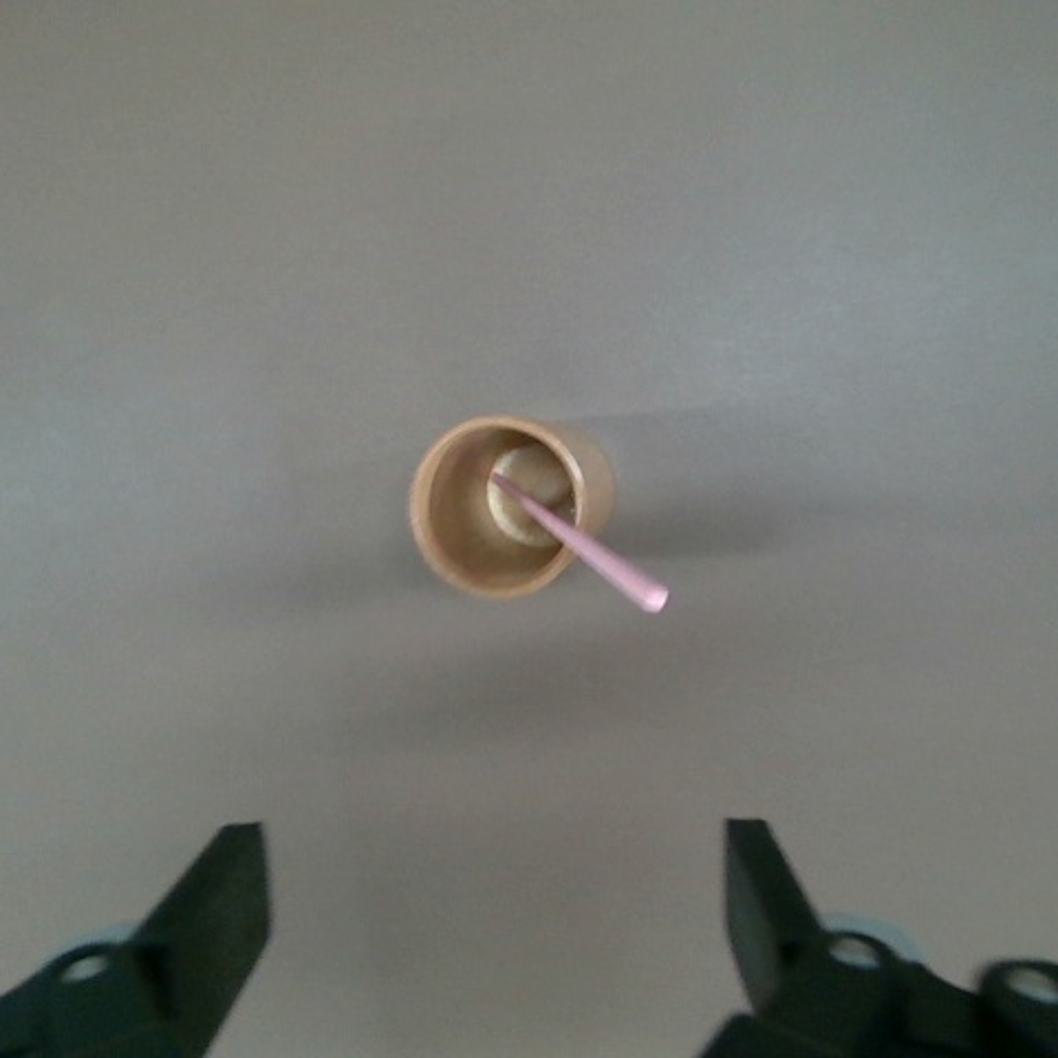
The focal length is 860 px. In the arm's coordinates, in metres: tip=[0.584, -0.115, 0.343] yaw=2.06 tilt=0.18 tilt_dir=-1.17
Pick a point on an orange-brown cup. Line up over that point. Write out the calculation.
Orange-brown cup: at (474, 534)
Going straight down, the gripper lands at: (635, 574)
Offset right in the picture ≈ -0.086 m
Offset up in the picture ≈ 0.028 m
Picture right, in the arm's axes = (cos(yaw), sin(yaw)) = (cos(2.06), sin(2.06)) = (-0.470, 0.883)
Picture up, in the arm's axes = (-sin(yaw), cos(yaw)) = (-0.883, -0.470)
Move = offset right × picture right + offset up × picture up = -0.086 × (-0.470, 0.883) + 0.028 × (-0.883, -0.470) = (0.016, -0.089) m
Goal = tip + move = (0.584, -0.115) + (0.016, -0.089) = (0.600, -0.204) m
Length of the move = √(0.016² + (-0.089)²) = 0.090 m
Lined up before the move (within 0.02 m)? 0.090 ≥ 0.02, so no
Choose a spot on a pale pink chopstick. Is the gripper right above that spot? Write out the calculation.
Pale pink chopstick: at (631, 583)
Going straight down, the gripper lands at: (635, 574)
Offset right in the picture ≈ 0.013 m
Offset up in the picture ≈ 0.024 m
Picture right, in the arm's axes = (cos(yaw), sin(yaw)) = (cos(2.06), sin(2.06)) = (-0.470, 0.883)
Picture up, in the arm's axes = (-sin(yaw), cos(yaw)) = (-0.883, -0.470)
Move = offset right × picture right + offset up × picture up = 0.013 × (-0.470, 0.883) + 0.024 × (-0.883, -0.470) = (-0.027, 0.000) m
Goal = tip + move = (0.584, -0.115) + (-0.027, 0.000) = (0.557, -0.115) m
Length of the move = √((-0.027)² + 0.000²) = 0.027 m
Lined up (within 0.02 m)? 0.027 ≥ 0.02, so no
